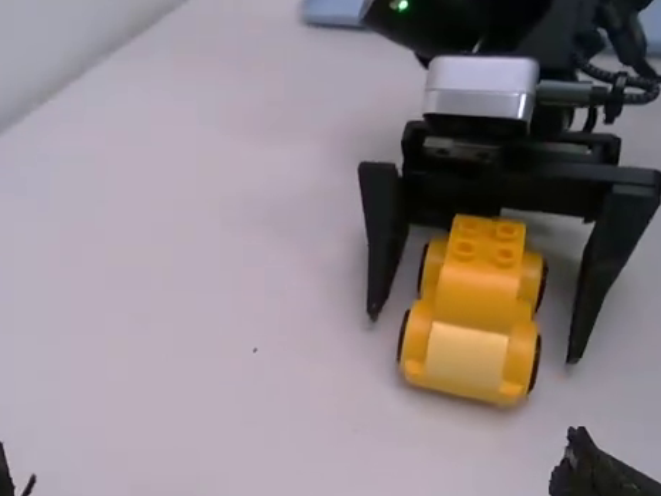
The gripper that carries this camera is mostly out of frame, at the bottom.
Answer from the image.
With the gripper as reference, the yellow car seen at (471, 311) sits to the right.
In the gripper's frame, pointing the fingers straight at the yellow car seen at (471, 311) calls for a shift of 8.3 cm to the right and 4.7 cm down.
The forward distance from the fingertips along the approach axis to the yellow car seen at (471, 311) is 13.6 cm.
